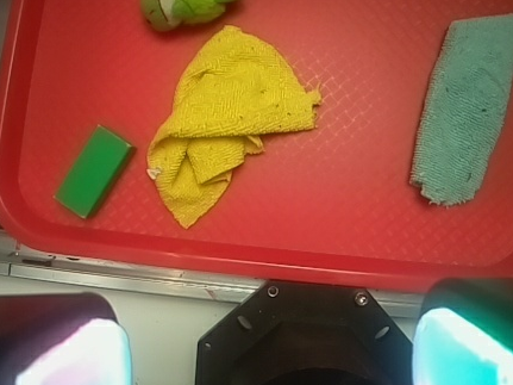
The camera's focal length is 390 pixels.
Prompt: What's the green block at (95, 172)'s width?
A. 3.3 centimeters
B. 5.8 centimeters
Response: A

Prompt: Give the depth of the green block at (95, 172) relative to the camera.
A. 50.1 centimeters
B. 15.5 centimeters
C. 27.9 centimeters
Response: C

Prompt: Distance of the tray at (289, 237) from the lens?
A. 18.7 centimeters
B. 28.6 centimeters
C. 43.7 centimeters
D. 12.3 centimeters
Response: B

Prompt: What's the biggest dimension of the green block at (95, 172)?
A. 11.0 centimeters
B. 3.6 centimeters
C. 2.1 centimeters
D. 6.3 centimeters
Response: D

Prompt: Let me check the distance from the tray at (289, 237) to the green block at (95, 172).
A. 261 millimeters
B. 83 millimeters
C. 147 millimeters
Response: C

